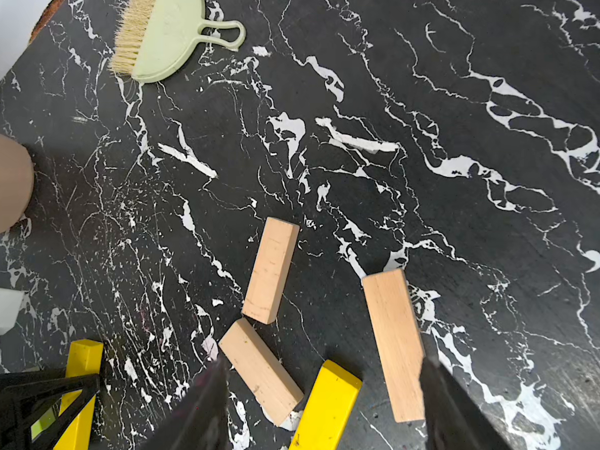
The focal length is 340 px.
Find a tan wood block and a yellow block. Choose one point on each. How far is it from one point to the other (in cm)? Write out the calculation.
Tan wood block: at (386, 288), depth ≈ 23.9 cm
Yellow block: at (336, 389), depth ≈ 23.9 cm
Difference across the image ≈ 7.5 cm
Depth difference = 23.9 - 23.9 = 0.0 cm
Straight-line distance = sqrt(difference across the image^2 + depth difference^2) = sqrt(7.5^2 + 0.0^2) = 7.5 cm
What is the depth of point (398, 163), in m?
0.263
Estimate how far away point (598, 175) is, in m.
0.218
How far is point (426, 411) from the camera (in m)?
0.089
